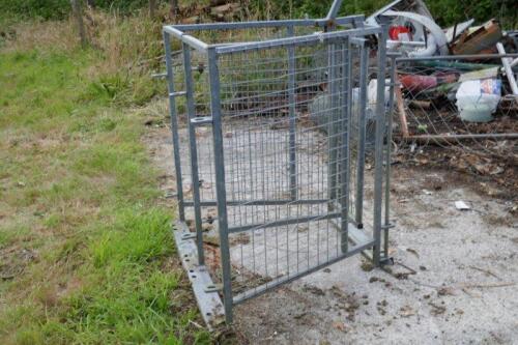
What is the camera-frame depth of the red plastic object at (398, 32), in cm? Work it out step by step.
Edges: (388, 32), (410, 32)
True size across the line of sight ≈ 29.4 cm
Apparent size = 410 - 388 = 22 px
Focal length ≈ 550 px
Depth = focal length × true size / apparent size = 550 × 29.4 / 22 = 735.0 cm
